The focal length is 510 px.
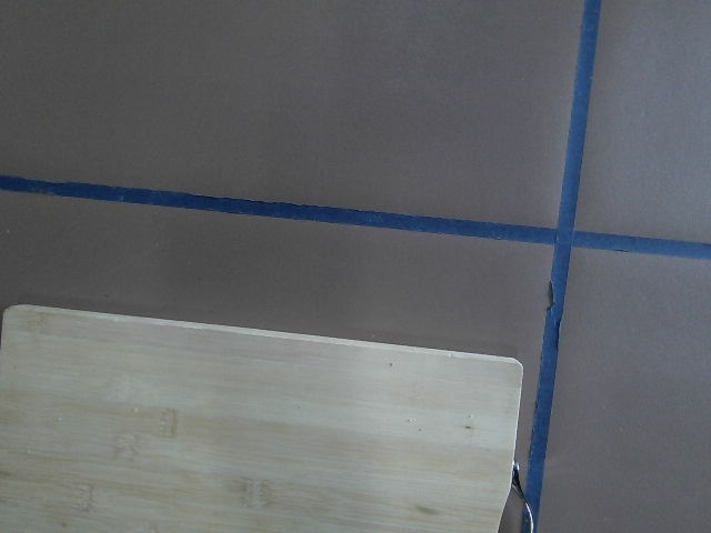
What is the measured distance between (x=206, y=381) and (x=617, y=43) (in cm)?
33.8

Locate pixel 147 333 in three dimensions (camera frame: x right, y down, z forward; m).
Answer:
(-0.135, 0.044, 0.330)

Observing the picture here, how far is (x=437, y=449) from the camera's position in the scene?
1.057 feet

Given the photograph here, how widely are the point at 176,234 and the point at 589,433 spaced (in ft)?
0.982

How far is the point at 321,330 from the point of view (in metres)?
0.337

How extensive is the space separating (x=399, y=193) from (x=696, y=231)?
0.189 m

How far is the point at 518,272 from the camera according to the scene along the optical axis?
1.085 ft

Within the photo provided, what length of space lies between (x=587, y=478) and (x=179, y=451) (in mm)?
264

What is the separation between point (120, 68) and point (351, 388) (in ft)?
0.849

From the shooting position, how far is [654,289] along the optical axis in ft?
1.074

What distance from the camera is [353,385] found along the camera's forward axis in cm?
32.4

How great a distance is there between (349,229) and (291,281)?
0.051 meters

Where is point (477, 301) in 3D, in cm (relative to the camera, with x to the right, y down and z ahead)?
(7.8, 2.4, 33.2)

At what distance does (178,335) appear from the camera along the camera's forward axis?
12.98 inches

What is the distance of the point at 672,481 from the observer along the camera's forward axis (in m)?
0.330

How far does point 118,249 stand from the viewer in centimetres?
34.2

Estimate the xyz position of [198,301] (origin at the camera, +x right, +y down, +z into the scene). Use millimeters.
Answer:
(-105, 24, 341)

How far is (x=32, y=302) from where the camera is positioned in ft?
1.131
